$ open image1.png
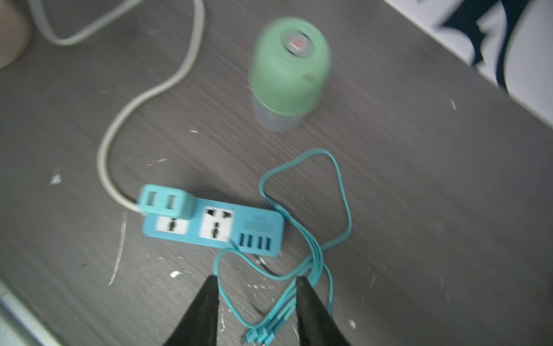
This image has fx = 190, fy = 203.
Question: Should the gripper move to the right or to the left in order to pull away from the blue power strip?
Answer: right

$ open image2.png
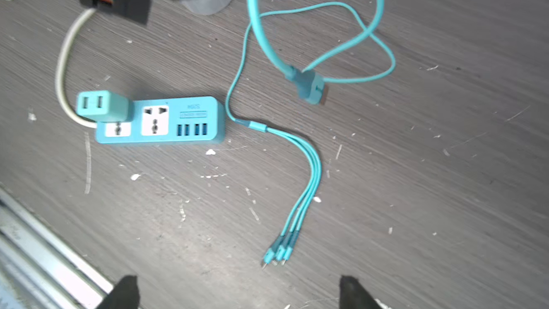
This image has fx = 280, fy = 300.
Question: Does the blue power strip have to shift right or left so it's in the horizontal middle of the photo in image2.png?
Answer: right

